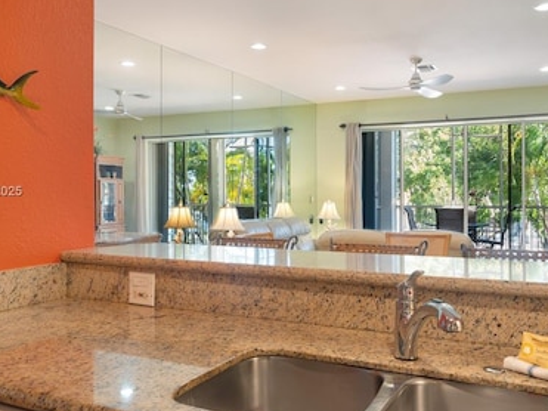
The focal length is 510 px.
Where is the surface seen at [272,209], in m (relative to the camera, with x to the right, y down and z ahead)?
(-0.01, 0.05, 6.80)

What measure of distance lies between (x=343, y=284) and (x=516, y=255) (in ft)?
7.54

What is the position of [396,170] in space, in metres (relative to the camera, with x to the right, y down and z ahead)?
(1.89, -0.53, 7.68)

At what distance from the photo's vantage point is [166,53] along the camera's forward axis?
4.82 meters

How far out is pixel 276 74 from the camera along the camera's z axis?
19.5 ft

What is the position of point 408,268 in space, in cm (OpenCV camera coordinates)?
(40, 19, 149)

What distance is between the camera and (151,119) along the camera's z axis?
4828 mm

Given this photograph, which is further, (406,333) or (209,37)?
(209,37)

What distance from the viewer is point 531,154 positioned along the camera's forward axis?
264 inches

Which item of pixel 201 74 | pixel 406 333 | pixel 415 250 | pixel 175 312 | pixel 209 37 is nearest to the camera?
pixel 406 333

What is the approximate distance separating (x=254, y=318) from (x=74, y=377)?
60 cm

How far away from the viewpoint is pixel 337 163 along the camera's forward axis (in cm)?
777

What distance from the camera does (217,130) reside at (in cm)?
581

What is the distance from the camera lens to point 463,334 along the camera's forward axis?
51.9 inches

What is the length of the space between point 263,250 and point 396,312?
0.82 m

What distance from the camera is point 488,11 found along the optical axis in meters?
3.66

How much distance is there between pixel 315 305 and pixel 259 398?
1.07 ft

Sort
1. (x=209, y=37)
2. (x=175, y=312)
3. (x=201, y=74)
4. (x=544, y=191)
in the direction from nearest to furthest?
(x=175, y=312), (x=209, y=37), (x=201, y=74), (x=544, y=191)

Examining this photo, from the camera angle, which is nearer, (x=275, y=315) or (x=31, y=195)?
(x=275, y=315)

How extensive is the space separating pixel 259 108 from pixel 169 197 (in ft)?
7.28

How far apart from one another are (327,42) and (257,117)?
7.17 ft

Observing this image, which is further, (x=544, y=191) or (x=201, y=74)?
(x=544, y=191)

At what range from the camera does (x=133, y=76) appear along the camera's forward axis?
458cm
